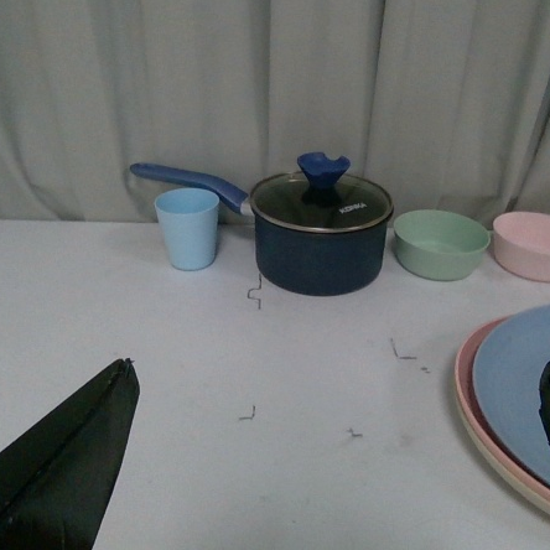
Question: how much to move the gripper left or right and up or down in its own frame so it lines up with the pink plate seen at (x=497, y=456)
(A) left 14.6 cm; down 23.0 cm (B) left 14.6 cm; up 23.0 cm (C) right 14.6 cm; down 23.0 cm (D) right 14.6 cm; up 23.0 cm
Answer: (C)

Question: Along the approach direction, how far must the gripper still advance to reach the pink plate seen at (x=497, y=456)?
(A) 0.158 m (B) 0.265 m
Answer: (A)

